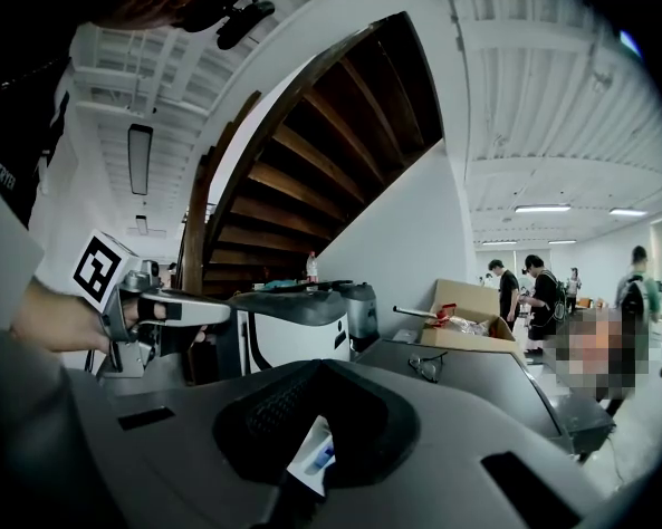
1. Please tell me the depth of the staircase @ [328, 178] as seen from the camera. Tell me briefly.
Maybe 1.24 metres.
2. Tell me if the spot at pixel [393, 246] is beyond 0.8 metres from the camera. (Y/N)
Y
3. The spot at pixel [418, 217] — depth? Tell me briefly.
About 1.53 metres from the camera.
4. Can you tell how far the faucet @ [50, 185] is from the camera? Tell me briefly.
I can't find the faucet in this picture.
